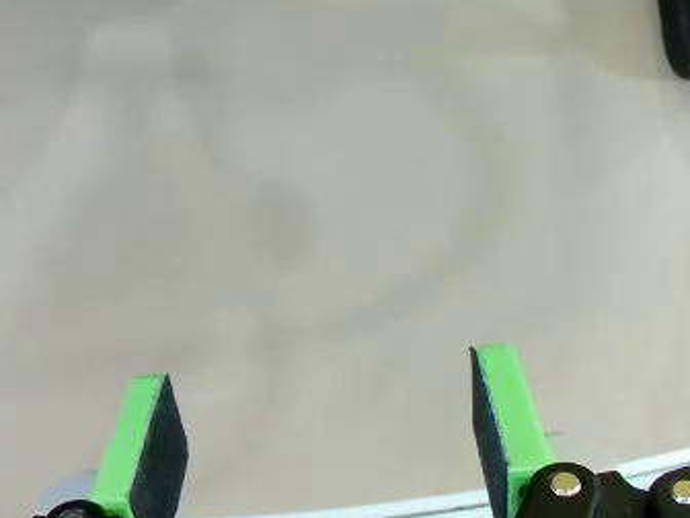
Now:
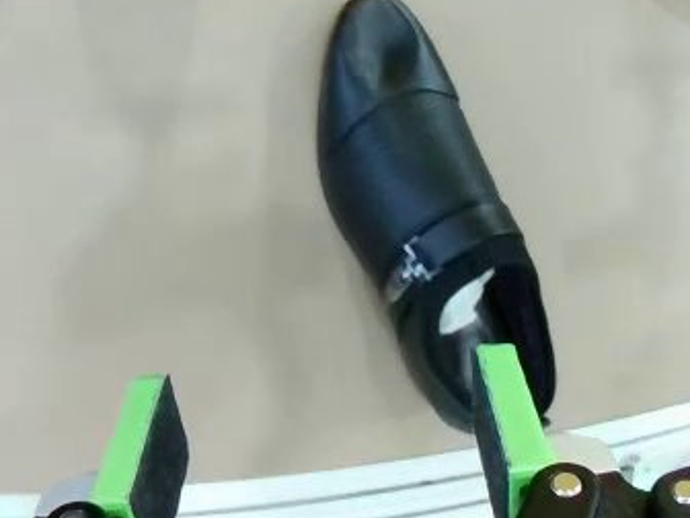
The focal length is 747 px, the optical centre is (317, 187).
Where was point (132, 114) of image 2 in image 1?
[222, 159]
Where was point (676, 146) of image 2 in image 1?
out of view
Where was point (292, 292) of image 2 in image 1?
[366, 337]
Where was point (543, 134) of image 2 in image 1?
[605, 192]
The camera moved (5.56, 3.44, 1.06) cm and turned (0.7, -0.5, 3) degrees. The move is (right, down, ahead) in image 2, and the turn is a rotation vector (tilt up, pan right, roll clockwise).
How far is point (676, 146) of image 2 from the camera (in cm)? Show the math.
Same point in image 1: out of view, so can't triangulate
Depth ≈ 51.9 cm
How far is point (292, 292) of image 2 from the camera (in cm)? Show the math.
Same point in image 1: (366, 337)
Lens distortion: small
Corrected for the turn = (366, 337) rotated by (-0.7, 0.5, -3) degrees = (381, 344)
Disparity in x = 381 - 292 = 89 px
Pixels from centre = 381 - 317 = 64 px
Depth = (focal length × move right - pixels from centre × move ahead) / disparity = (747 × 5.56 - 64 × 1.06) / 89 = (4153.32 - 67.84) / 89 = 4085.48 / 89 = 45.9 cm
